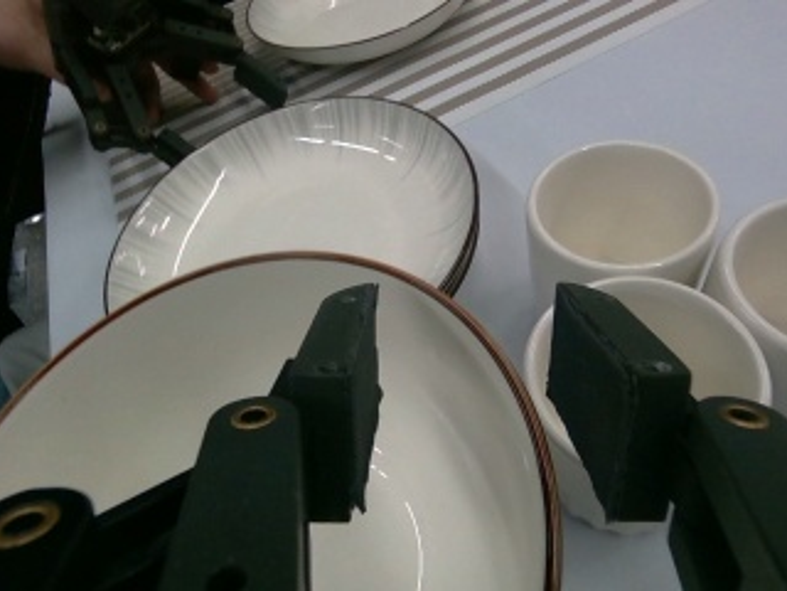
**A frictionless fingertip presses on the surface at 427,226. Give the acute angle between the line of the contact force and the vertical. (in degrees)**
20

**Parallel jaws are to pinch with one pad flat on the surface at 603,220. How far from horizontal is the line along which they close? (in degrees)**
4

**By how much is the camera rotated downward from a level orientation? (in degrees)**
52

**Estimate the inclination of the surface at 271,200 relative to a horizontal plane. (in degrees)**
10

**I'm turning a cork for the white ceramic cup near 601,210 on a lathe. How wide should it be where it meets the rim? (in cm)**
5.7

